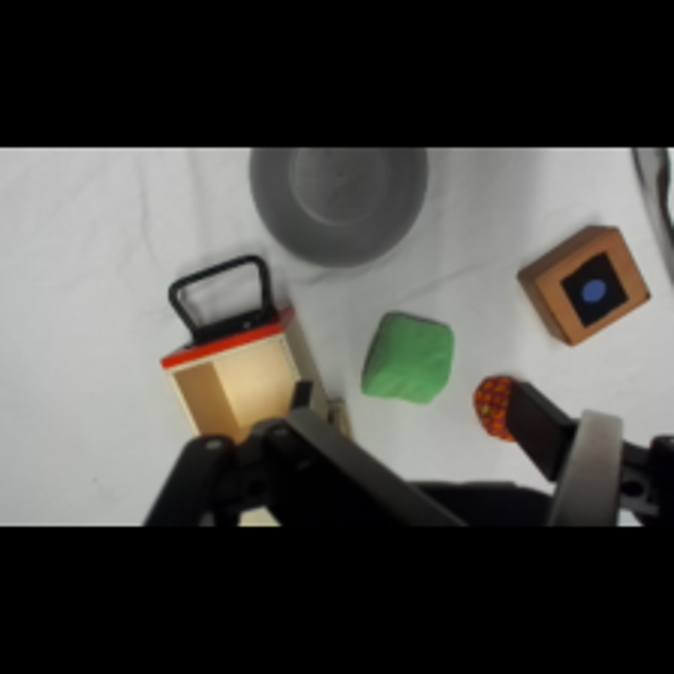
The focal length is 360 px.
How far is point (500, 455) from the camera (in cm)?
46.3
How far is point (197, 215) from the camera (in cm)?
36.7
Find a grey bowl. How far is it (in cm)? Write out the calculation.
Location: (332, 206)
Opposite edges: (257, 207), (422, 207)
Apparent span = 422 - 257 = 165 px
Actual span: about 15.2 cm
Distance = focal length * actual span / apparent span = 360 * 15.2 / 165 = 33.2 cm
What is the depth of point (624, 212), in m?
0.37
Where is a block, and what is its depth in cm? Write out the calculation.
Location: (591, 281)
Opposite edges: (563, 246), (609, 323)
Apparent span = sqrt((609 - 563)^2 + (323 - 246)^2) = 90 px
Actual span: about 9.3 cm
Distance = focal length * actual span / apparent span = 360 * 9.3 / 90 = 37.2 cm
